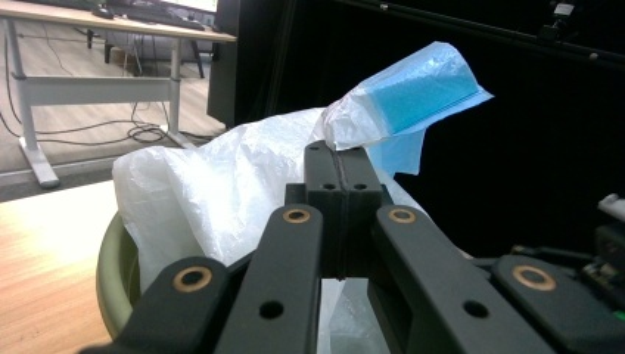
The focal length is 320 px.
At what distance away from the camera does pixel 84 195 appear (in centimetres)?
48.8

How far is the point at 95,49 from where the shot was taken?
141.53 inches

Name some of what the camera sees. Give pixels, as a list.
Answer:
- white film [223, 177]

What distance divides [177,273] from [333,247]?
0.144ft

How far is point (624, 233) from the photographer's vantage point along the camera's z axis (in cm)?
22.8

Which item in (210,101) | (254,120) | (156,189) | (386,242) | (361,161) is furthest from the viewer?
(210,101)

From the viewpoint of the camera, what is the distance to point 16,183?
1411 mm

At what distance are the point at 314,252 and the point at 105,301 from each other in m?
0.117

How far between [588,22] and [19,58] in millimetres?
2125

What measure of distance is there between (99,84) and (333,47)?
1.251 metres

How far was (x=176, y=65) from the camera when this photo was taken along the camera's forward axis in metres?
1.933

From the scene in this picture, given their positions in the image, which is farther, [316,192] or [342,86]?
[342,86]

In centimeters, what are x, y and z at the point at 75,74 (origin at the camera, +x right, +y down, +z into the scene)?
(-205.0, -88.9, 275.0)

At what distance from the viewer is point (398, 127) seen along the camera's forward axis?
12.7cm

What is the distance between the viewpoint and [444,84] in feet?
0.409

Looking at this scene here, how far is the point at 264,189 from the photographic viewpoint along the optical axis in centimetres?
16.1

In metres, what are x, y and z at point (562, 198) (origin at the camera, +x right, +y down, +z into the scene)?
(0.788, 0.067, 1.000)

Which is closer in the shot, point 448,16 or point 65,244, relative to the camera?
point 65,244
